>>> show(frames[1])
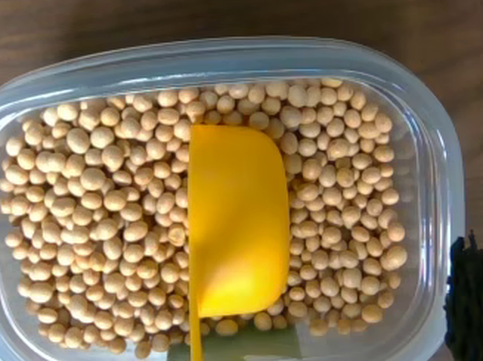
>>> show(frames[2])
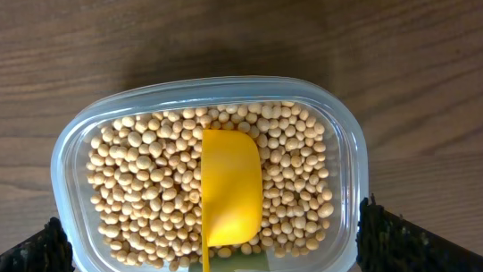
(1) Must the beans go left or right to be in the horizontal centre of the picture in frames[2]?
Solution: right
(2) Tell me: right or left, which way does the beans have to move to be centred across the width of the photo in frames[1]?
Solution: right
